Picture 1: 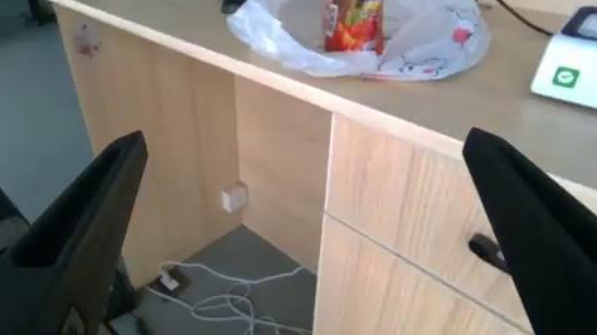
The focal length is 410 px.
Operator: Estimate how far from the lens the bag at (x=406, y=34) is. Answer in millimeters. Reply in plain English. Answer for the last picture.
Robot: From where the picture was taken, the bag at (x=406, y=34) is about 401 mm away.
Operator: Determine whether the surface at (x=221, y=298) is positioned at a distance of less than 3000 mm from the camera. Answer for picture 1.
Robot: yes
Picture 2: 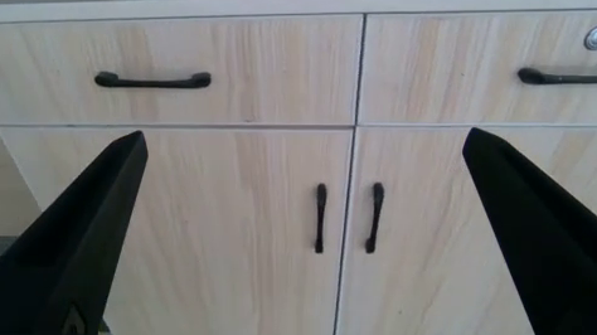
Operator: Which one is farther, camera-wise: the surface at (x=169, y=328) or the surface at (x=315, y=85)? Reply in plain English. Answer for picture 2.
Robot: Comparing the surface at (x=315, y=85) and the surface at (x=169, y=328), the more distant object is the surface at (x=169, y=328).
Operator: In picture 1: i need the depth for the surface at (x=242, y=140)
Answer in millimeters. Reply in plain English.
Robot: The surface at (x=242, y=140) sits 1342 mm from the camera.
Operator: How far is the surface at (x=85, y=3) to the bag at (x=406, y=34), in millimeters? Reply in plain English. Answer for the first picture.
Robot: distance from the surface at (x=85, y=3) to the bag at (x=406, y=34) is roughly 545 mm
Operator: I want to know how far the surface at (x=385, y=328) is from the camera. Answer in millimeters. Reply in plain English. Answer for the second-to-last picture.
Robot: The scene depth at the surface at (x=385, y=328) is 487 mm.
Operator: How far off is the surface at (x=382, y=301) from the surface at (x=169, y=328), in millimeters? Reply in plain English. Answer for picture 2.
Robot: The surface at (x=382, y=301) lies at a distance from the surface at (x=169, y=328) of about 399 mm.
